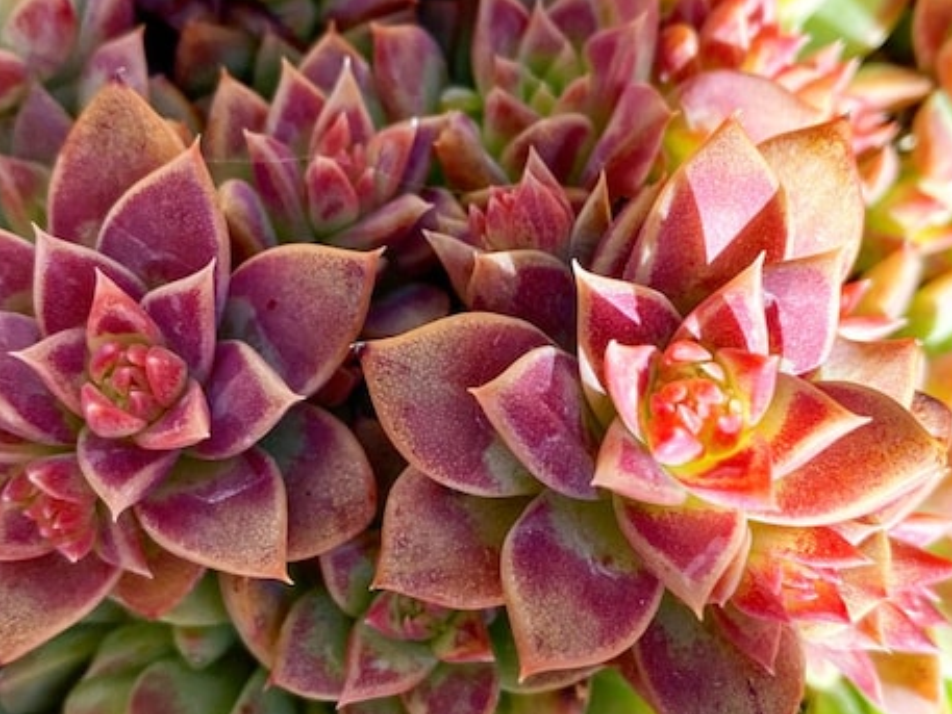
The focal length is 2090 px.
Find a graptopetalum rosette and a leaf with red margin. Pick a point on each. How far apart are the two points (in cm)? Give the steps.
Graptopetalum rosette: at (669, 444), depth ≈ 23.8 cm
Leaf with red margin: at (717, 696), depth ≈ 25.2 cm
Gap in the image plane ≈ 3.2 cm
Depth gap = 25.2 − 23.8 = 1.4 cm
Straight-line distance = √(gap in the image plane² + depth gap²) = √(3.2² + 1.4²) = 3.5 cm
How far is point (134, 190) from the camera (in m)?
0.263
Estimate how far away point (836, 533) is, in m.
0.246
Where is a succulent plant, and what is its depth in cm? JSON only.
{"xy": [128, 384], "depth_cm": 25.8}
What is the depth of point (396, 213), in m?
0.285
